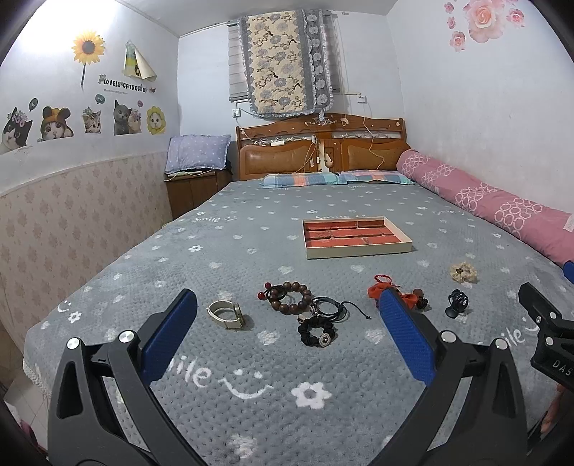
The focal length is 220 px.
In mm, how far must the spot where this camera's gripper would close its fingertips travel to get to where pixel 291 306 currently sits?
313

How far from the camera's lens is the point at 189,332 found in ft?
1.17

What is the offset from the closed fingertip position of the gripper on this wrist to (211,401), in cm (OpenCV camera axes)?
(-10.3, 20.0, 9.0)

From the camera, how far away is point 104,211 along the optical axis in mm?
1191

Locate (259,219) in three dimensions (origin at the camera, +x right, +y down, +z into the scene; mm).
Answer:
(-124, -42, 1001)

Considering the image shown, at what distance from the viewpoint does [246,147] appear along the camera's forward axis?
216.9cm

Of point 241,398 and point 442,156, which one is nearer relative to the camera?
point 241,398

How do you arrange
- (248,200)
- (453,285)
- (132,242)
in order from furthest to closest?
(132,242), (248,200), (453,285)

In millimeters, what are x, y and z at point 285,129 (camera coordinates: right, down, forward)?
(-24, -1015, 2134)

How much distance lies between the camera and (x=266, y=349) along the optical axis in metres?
0.33

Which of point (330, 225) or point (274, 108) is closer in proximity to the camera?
point (330, 225)

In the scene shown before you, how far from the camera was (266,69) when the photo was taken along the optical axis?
1862 mm

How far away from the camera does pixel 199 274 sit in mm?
559

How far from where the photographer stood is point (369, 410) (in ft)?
0.66

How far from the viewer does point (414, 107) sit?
5.588ft

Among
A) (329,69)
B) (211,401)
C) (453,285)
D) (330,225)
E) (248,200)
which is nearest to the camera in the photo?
(211,401)

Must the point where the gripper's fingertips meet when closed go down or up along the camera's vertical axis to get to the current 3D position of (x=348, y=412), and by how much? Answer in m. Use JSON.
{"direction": "down", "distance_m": 0.202}

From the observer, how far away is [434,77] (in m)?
1.22

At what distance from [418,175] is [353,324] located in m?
1.65

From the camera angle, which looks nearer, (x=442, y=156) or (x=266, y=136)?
(x=442, y=156)

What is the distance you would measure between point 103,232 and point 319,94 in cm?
222.4

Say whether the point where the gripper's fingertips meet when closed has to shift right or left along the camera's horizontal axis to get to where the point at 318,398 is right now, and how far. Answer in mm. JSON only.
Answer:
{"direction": "right", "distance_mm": 42}

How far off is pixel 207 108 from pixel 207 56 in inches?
27.82

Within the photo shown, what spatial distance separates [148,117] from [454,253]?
244.4 cm

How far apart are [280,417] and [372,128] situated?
2.42m

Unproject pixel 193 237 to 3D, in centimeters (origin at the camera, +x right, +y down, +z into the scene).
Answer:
(-37.0, 3.6, 82.4)

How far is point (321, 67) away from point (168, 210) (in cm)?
216.6
